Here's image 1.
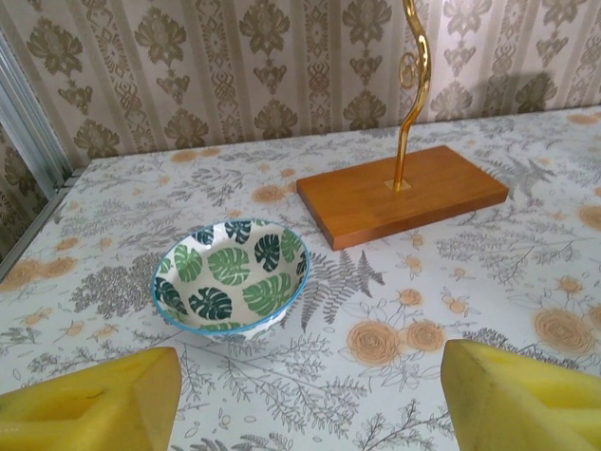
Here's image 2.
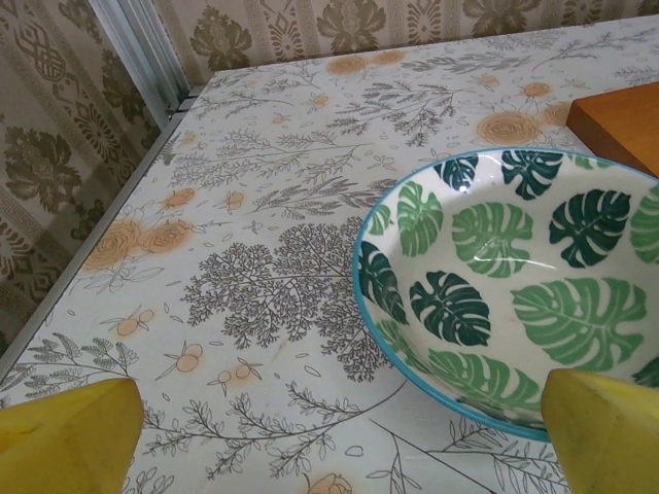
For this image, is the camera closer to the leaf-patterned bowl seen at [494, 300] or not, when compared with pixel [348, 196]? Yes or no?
Yes
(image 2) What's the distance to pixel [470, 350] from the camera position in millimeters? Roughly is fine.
Roughly 164 millimeters
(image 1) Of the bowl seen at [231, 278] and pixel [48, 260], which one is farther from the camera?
Pixel [48, 260]
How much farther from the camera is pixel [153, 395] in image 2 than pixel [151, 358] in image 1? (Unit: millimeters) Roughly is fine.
104 millimeters
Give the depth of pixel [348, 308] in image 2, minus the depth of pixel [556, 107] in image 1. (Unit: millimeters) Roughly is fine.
-411 millimeters
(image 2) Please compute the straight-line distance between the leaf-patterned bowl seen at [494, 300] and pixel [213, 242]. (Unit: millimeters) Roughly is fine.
Roughly 167 millimeters
